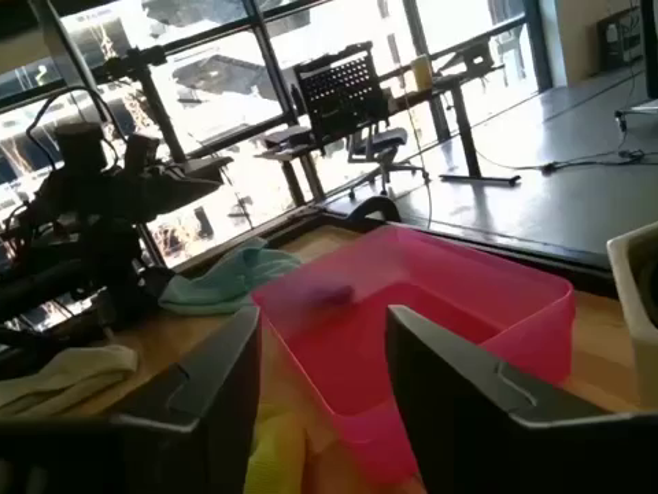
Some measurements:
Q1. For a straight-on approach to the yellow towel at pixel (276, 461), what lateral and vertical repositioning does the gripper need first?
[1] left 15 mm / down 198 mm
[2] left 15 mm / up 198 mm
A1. [1]

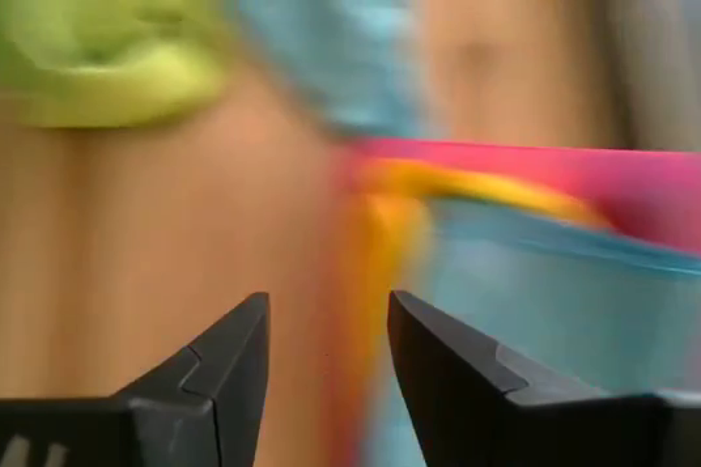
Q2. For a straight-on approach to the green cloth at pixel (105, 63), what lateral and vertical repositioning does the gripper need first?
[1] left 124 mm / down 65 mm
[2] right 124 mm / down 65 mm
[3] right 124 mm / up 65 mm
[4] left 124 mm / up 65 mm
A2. [4]

